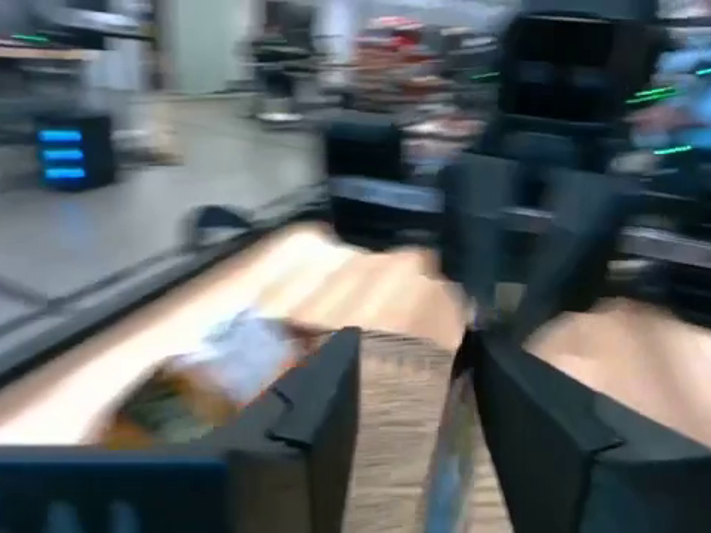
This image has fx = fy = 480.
Give the depth of the surface at (172,317) relative to the camera. (in cm)
Answer:
roughly 49.7 cm
How far is the surface at (28,116) from where the picture was taken? (in cm)
Answer:
roughly 337.1 cm
Which is further into the scene, the surface at (151,160) or the surface at (369,267)?
Answer:
the surface at (151,160)
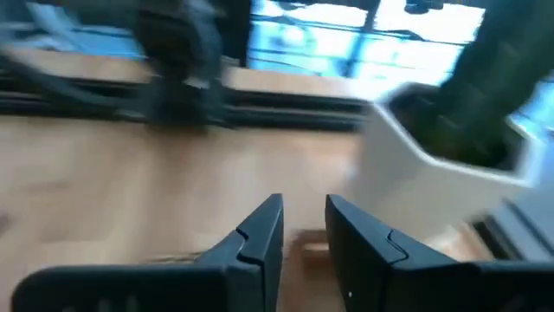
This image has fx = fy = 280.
Give the depth of the surface at (267,271) relative to the camera. (in cm)
Answer:
roughly 6.6 cm
How far is the surface at (526,27) from where the picture was taken? (in cm)
Answer:
roughly 18.3 cm
Which is further into the scene, the surface at (58,165) or the surface at (69,291)?
Answer:
the surface at (58,165)
